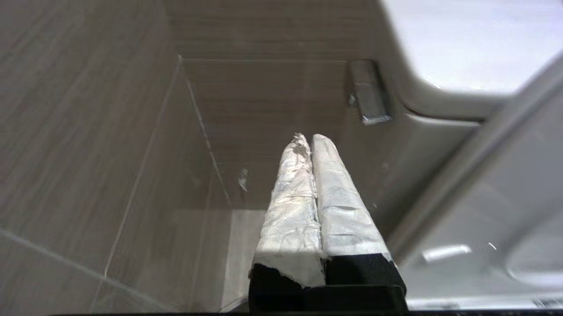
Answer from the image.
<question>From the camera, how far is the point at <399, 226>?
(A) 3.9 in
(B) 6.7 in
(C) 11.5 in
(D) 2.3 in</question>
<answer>(C)</answer>
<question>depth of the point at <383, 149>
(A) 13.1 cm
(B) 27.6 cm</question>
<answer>(B)</answer>
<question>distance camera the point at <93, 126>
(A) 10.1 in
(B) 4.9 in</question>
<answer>(A)</answer>
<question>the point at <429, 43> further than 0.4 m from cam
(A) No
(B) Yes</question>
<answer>(A)</answer>
